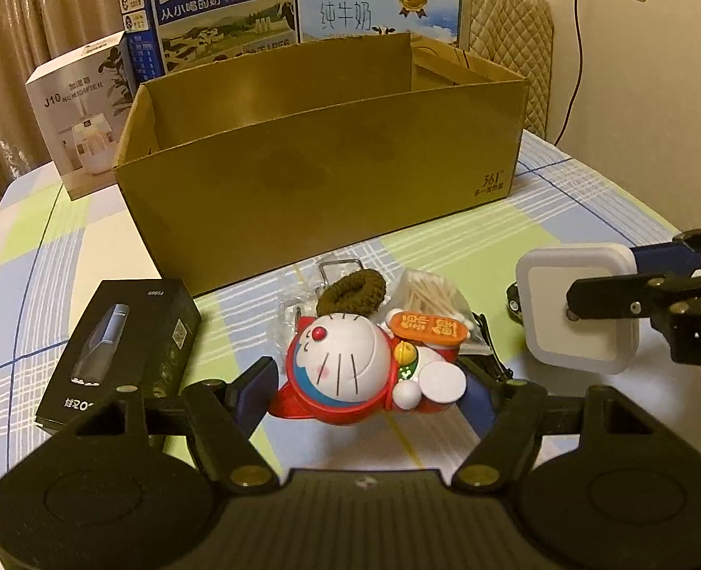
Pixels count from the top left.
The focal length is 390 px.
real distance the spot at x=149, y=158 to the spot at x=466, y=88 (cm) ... 22.9
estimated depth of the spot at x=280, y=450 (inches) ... 8.4
